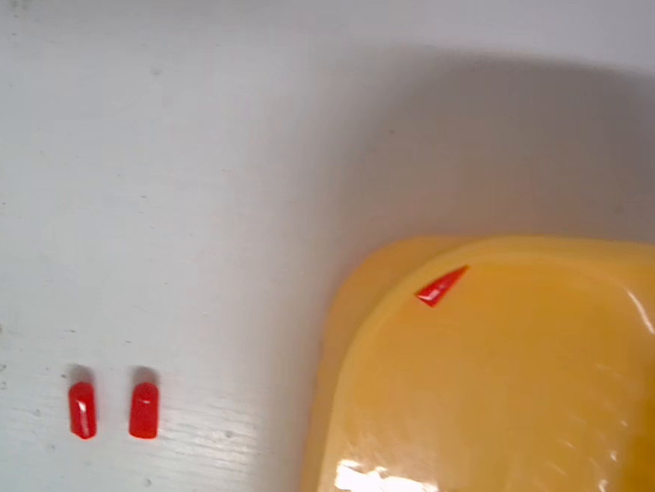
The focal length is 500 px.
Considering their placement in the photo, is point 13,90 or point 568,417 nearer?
point 13,90

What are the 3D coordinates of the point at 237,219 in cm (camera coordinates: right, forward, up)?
(-3.8, 20.7, 1.0)

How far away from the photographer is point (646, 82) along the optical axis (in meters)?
0.237

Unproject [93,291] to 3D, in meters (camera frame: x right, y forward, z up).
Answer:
(-0.100, 0.198, -0.018)

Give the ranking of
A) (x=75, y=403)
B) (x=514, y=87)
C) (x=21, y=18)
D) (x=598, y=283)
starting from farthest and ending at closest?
(x=598, y=283)
(x=514, y=87)
(x=75, y=403)
(x=21, y=18)

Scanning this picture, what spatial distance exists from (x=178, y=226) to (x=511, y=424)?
170mm

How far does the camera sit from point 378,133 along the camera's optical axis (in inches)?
8.46

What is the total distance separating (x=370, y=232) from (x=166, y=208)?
85 millimetres

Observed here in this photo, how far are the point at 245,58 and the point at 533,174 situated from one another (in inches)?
4.87

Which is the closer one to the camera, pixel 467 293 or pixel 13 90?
pixel 13 90

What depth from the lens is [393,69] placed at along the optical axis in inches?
8.34

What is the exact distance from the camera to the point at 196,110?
0.641 ft

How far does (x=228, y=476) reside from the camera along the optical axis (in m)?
0.229

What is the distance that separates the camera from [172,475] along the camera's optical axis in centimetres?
22.2

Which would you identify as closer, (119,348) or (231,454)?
(119,348)

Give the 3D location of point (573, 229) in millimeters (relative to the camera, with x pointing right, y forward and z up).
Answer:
(95, 241, 5)

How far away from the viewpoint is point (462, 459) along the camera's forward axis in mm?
250

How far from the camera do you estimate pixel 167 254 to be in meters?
0.203

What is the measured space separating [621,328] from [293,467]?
0.495ft

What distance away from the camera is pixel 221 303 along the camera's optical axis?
21.2cm

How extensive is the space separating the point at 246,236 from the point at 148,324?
55mm

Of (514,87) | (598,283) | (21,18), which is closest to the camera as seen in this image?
(21,18)
